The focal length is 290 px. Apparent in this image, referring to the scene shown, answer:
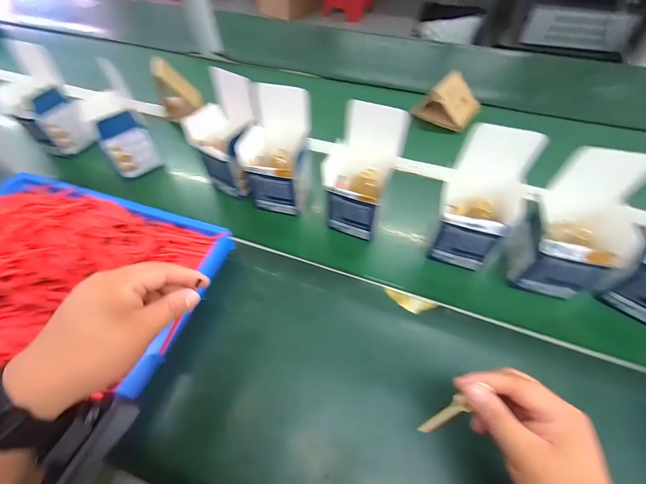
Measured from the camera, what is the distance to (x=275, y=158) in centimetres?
46.9

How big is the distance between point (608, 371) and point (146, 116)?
36.50 inches

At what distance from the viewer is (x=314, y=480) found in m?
0.335

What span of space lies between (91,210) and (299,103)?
368 mm

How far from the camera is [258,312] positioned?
43.2cm

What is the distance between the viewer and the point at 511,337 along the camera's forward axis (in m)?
0.385

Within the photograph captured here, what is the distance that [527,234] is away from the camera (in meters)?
0.378

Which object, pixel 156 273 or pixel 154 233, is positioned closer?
pixel 156 273

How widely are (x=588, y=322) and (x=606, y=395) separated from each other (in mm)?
119

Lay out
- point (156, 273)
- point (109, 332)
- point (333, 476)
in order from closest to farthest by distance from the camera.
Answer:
point (109, 332) → point (156, 273) → point (333, 476)

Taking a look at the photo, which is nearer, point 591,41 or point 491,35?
point 591,41

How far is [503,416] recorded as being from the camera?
0.805ft

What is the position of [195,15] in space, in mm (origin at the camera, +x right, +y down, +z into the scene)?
(-355, -630, 820)

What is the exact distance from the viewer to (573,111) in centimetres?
81.7

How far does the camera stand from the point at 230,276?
0.444 metres

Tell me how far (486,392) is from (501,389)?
0.013 m

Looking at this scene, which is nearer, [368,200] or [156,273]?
[156,273]

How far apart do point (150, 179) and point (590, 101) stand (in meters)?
1.117

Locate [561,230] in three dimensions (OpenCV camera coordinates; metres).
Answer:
(0.313, -0.015, 0.386)

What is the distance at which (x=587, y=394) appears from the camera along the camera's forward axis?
35.0cm

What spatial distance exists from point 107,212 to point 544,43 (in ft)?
6.510

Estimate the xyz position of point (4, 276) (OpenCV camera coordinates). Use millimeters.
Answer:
(-423, 46, 391)

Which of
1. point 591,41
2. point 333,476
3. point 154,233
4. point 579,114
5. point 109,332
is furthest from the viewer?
point 591,41
